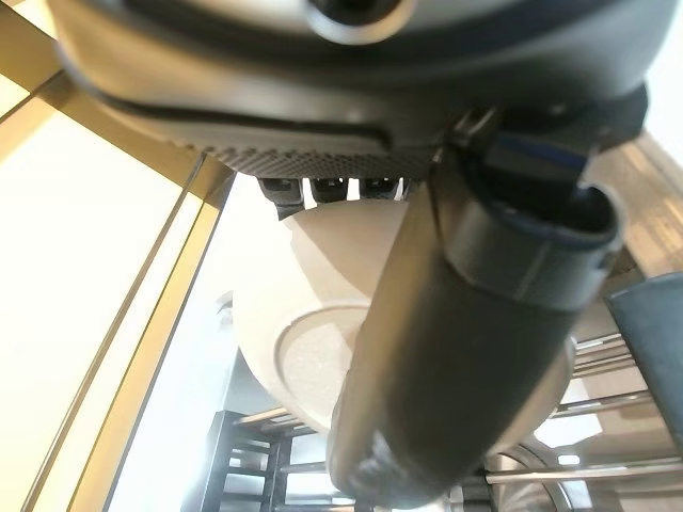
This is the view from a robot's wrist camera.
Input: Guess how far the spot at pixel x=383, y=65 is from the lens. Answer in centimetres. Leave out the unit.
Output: 4.5
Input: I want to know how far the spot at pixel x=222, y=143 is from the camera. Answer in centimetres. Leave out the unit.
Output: 6.2
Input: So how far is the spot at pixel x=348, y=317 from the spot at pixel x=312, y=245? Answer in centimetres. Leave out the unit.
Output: 2.5
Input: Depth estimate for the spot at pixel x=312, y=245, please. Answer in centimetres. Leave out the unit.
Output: 10.0
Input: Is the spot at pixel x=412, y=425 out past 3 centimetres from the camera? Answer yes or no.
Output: Yes
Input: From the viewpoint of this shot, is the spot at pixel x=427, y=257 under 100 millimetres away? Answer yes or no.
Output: Yes
